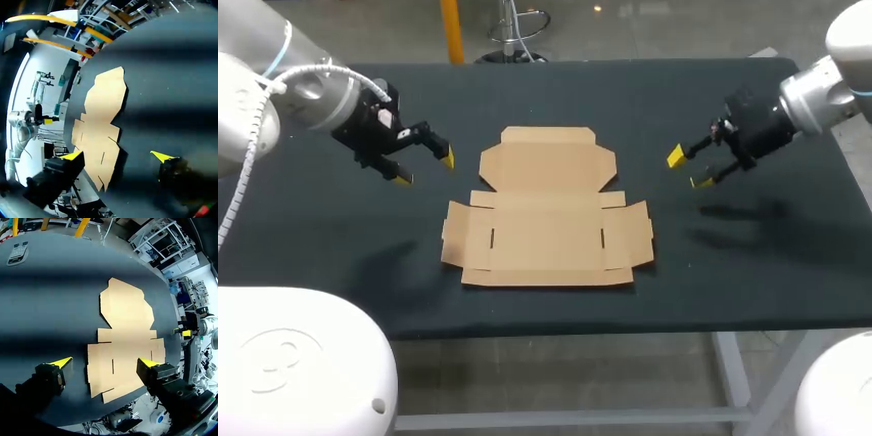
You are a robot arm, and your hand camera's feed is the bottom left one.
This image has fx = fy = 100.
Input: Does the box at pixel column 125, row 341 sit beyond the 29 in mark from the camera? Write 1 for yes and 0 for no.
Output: 0
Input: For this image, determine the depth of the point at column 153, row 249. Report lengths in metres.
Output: Relative to the camera, the point at column 153, row 249 sits at a depth of 2.001 m.
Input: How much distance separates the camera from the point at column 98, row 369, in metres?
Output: The point at column 98, row 369 appears at a camera distance of 0.223 m.
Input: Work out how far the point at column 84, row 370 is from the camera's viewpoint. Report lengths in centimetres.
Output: The point at column 84, row 370 has a depth from the camera of 20.9 cm.
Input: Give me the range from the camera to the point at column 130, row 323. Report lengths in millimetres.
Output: The z-distance from the camera to the point at column 130, row 323 is 316 mm.
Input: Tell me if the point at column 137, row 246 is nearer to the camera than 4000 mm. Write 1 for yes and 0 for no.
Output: 1
